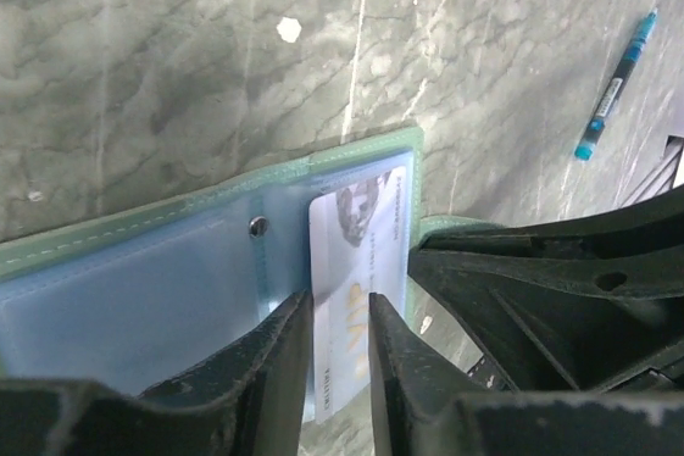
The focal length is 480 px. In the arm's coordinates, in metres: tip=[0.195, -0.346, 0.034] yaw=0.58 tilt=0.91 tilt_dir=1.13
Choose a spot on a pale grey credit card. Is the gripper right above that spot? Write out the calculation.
Pale grey credit card: pixel (357, 222)
Going straight down, the gripper lands at: (324, 288)
Offset right in the image ≈ 0.017 m
Offset up in the image ≈ 0.019 m
Image right, in the arm's axes = (cos(yaw), sin(yaw)) = (cos(0.58), sin(0.58)) = (0.836, 0.548)
Image up, in the arm's axes = (-sin(yaw), cos(yaw)) = (-0.548, 0.836)
Move = offset right × image right + offset up × image up = 0.017 × (0.836, 0.548) + 0.019 × (-0.548, 0.836) = (0.004, 0.025) m
New position = tip + move = (0.195, -0.346) + (0.004, 0.025) = (0.199, -0.321) m
Length of the move = √(0.004² + 0.025²) = 0.025 m
Lined up (within 0.02 m)? 0.025 ≥ 0.02, so no
